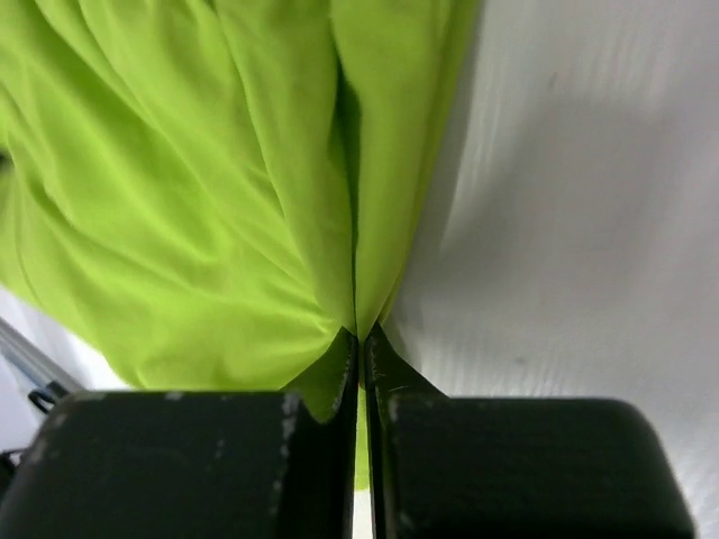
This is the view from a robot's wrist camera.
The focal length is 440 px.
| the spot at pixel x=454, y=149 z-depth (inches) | 5 |
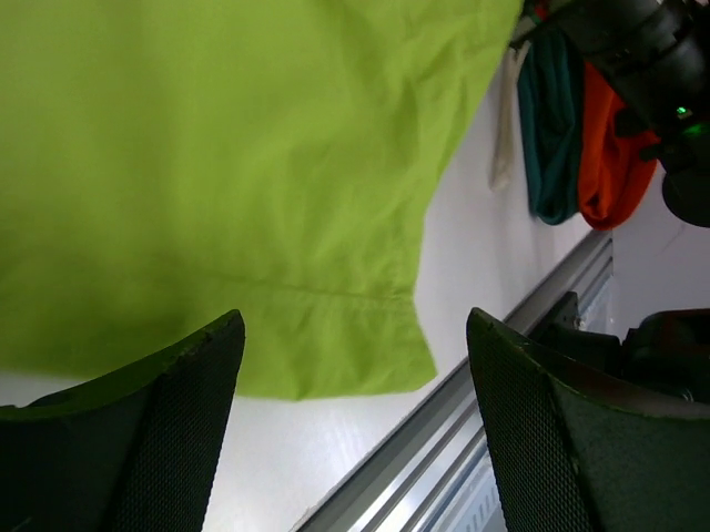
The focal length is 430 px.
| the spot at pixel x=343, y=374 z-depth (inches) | 8 |
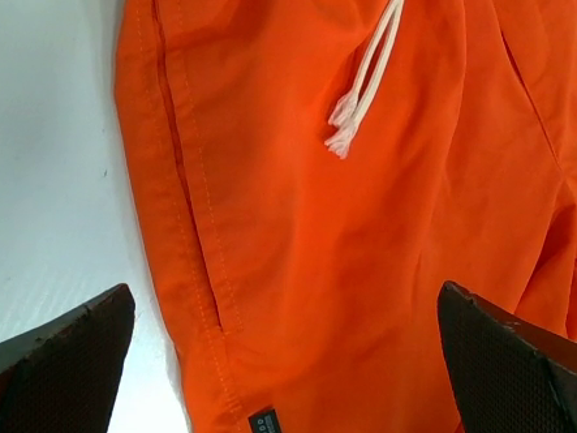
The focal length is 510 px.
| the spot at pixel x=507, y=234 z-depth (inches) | 10 |
